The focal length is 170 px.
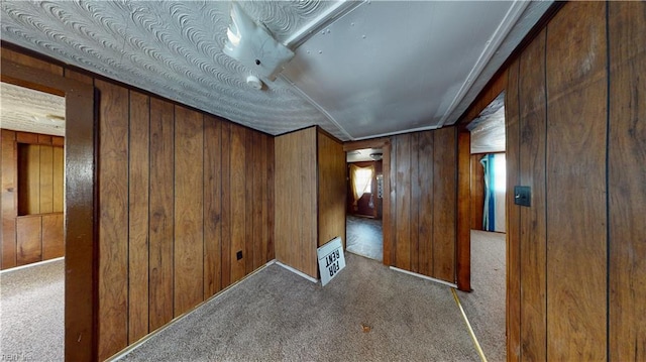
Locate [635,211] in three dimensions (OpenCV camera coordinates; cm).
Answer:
(94, 9, 51)

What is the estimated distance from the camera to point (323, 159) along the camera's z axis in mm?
2400

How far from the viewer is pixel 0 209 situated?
7.98 feet

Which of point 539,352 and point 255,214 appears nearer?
point 539,352

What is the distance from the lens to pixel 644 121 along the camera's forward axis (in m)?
0.50

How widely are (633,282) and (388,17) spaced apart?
1260mm

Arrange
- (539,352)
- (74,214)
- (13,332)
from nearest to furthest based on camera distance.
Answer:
(539,352), (74,214), (13,332)

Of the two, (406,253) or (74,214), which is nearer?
(74,214)

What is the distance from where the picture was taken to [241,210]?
7.34 feet

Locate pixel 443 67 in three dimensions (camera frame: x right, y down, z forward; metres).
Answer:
(0.78, -0.74, 1.10)

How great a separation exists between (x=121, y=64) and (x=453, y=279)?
3.64m

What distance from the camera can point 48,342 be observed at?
136 cm

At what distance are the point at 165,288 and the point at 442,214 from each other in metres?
3.07

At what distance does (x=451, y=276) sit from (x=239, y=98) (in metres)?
3.06

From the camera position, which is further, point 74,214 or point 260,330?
point 260,330

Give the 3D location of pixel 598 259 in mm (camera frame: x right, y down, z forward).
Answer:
(981, 281, 609)

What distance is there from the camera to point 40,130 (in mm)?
2494

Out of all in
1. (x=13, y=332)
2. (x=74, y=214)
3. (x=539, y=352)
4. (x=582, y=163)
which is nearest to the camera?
(x=582, y=163)

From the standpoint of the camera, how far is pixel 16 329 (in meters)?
1.47

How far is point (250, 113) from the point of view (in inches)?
73.2

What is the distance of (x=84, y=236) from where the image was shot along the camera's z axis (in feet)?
3.82

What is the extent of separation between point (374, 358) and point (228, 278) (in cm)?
172

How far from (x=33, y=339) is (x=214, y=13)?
281 cm
